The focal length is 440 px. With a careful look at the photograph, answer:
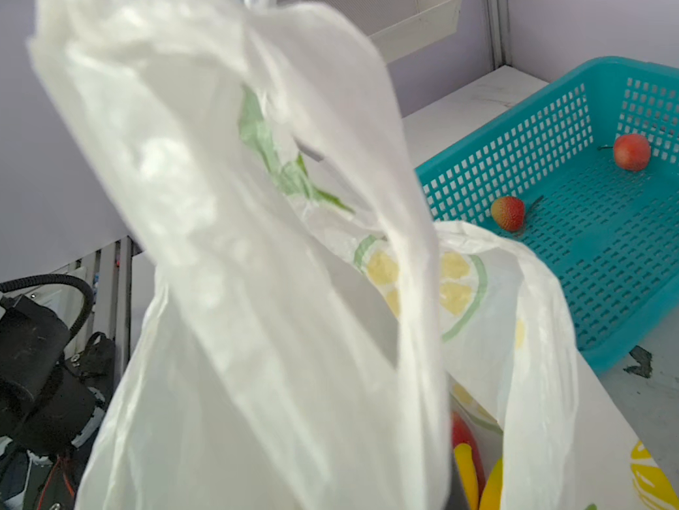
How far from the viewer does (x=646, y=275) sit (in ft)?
1.292

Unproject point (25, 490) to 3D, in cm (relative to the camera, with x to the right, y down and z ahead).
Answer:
(-28.6, 20.1, 49.7)

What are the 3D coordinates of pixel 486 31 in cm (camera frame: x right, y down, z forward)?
(27.7, -39.5, 75.6)

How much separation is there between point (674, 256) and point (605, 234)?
0.067m

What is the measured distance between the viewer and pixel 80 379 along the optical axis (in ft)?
1.797

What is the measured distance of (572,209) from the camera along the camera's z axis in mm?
474

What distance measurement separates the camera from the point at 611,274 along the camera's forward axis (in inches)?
16.03

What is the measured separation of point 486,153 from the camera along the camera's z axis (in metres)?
0.471

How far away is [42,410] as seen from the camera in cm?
46.3

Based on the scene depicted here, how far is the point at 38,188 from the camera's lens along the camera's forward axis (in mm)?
689

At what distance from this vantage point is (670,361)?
1.120 feet

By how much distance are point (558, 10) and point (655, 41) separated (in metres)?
0.176

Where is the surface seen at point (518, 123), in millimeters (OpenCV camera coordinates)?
(208, -142, 470)

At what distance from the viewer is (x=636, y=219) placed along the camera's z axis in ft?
1.425

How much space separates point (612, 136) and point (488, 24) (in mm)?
363

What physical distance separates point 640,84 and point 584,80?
6.2 centimetres
